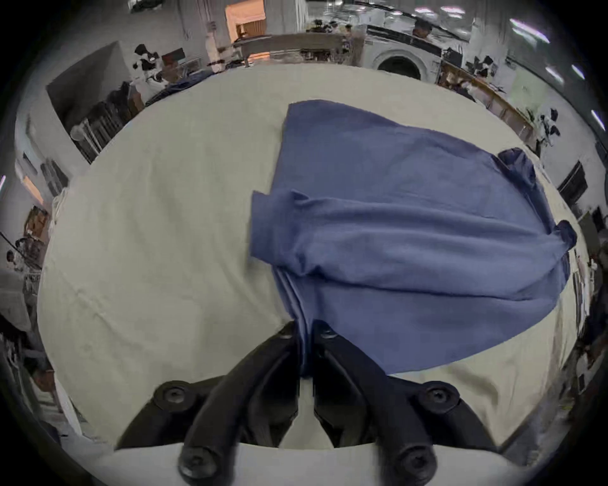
The surface at <443, 309> vs the surface at <370, 141>, which is nearer the lens? Return JSON.
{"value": "surface at <443, 309>"}
the depth at the surface at <193, 277>, in millimeters? Return JSON.
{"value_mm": 125}
The surface at <386, 109> vs the surface at <189, 207>, which is nearer the lens? Return JSON.
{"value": "surface at <189, 207>"}
Report the depth value at the surface at <437, 166>. Measure in millimeters. Return JSON.
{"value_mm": 187}
